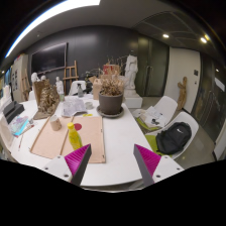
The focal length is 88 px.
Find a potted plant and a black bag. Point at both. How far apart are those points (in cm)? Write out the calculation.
Potted plant: pixel (111, 98), depth ≈ 73.0 cm
Black bag: pixel (173, 139), depth ≈ 76.8 cm
Gap across the image ≈ 80.4 cm
Depth gap = 76.8 - 73.0 = 3.8 cm
Distance = √(gap across the image² + depth gap²) = √(80.4² + 3.8²) = 80.5 cm
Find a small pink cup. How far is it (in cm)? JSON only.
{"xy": [56, 123], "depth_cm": 59.0}
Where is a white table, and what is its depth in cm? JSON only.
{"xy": [116, 136], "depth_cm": 62.1}
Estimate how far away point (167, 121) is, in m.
1.190
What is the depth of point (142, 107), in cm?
281.4
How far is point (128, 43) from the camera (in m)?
2.217
